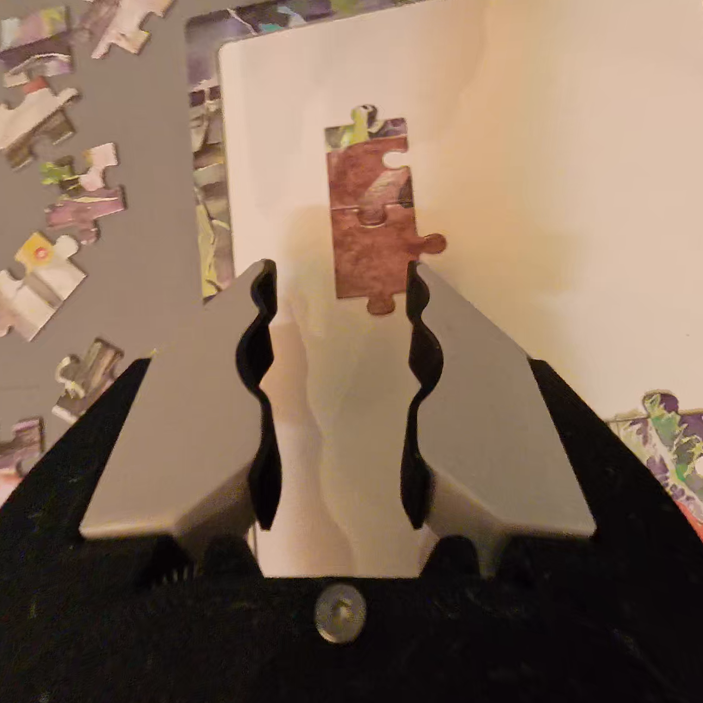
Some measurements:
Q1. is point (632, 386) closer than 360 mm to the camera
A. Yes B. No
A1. A.

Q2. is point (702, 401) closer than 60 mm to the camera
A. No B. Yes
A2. A.

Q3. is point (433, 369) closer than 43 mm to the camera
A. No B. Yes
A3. A.

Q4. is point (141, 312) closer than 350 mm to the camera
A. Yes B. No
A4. A.

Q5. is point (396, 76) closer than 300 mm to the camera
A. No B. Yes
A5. B.

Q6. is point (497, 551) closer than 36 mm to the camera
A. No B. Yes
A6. A.

